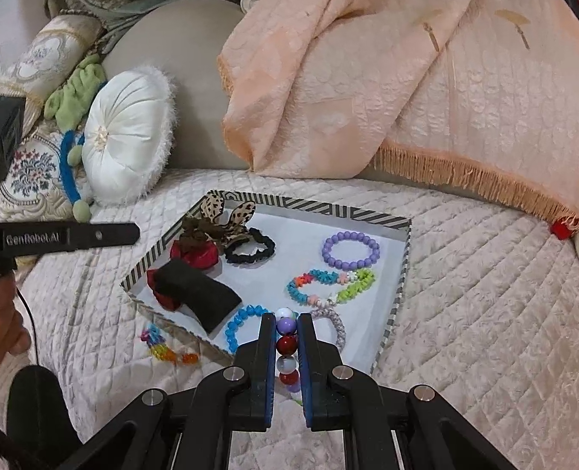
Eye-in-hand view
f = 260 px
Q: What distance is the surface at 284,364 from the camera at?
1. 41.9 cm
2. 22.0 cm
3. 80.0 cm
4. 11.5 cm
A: 4
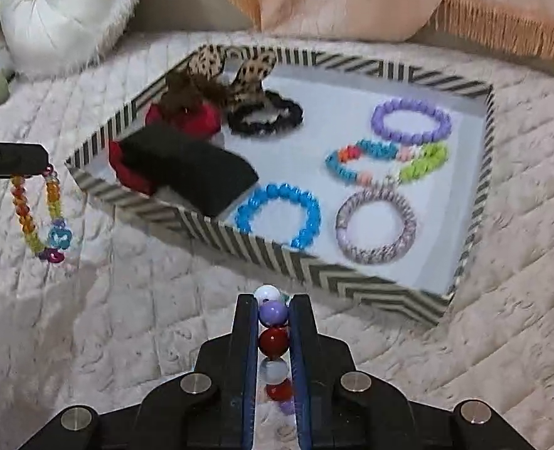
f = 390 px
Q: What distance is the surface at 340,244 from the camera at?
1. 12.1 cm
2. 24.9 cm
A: 2
